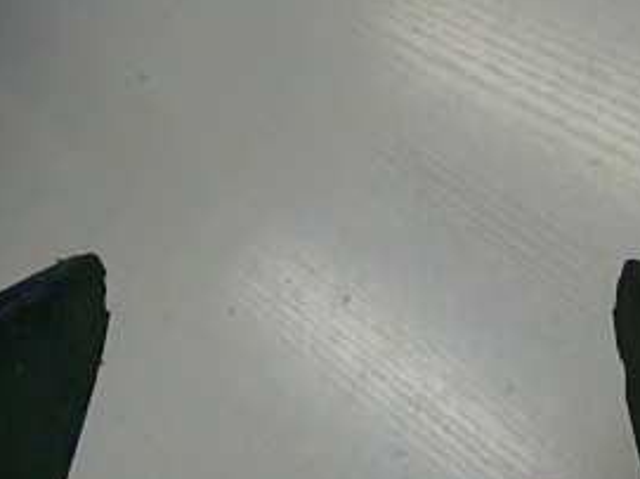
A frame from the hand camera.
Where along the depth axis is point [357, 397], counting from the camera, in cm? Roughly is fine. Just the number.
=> 41
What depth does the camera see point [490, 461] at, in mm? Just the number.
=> 374
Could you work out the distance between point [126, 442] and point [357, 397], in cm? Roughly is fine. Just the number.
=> 14
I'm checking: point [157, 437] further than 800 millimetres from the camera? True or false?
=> false
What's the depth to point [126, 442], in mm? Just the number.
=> 478
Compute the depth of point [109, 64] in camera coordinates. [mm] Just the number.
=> 507
